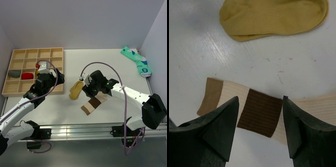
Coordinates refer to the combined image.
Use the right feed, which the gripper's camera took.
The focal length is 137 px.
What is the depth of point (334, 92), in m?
0.243
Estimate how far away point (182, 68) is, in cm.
23.8
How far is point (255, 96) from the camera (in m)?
0.242
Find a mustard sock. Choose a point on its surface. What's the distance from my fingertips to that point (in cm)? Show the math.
Where the fingertips would meet: pixel (260, 99), depth ≈ 14.9 cm
Mustard sock: pixel (272, 15), depth ≈ 20.9 cm
Ahead = object depth − fingertip depth = 20.9 − 14.9 = 6.0 cm
Right of the fingertips ≈ 1.7 cm
Down from the fingertips ≈ -12.2 cm
Straight-line distance = √(ahead² + right² + down²) = √(6.0² + 1.7² + (-12.2)²) = 13.7 cm
